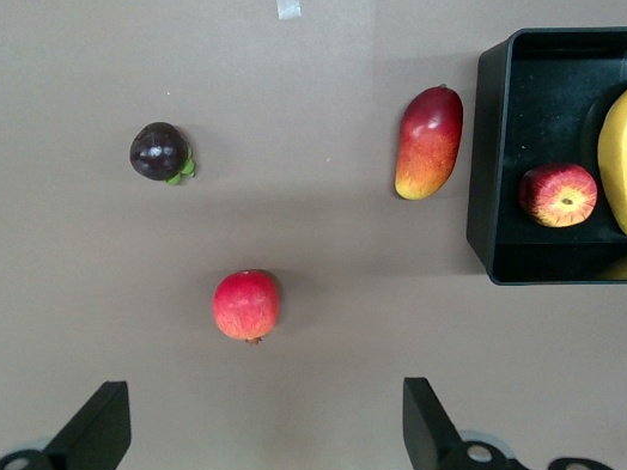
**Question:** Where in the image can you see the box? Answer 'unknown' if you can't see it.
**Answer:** (486, 162)

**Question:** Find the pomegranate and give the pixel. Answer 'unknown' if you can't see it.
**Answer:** (248, 303)

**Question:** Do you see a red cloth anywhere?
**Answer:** no

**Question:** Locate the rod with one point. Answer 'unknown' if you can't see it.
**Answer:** unknown

